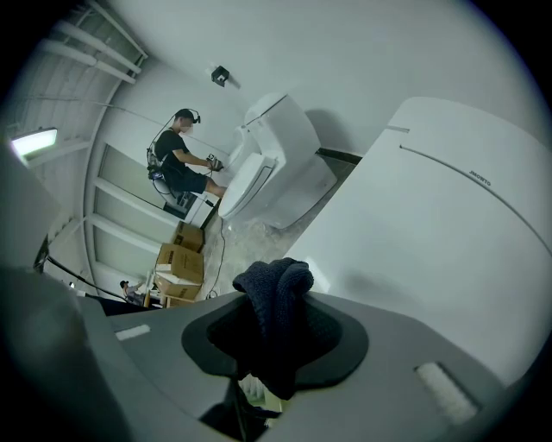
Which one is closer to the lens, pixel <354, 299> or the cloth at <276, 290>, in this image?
The cloth at <276, 290>
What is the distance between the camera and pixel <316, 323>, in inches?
2.7 in
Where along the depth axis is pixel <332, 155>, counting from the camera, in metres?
0.917 m
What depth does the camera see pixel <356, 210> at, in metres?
0.178 m
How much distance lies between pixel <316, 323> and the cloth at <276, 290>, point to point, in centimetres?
3.5 cm
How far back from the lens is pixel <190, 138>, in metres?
1.603 m
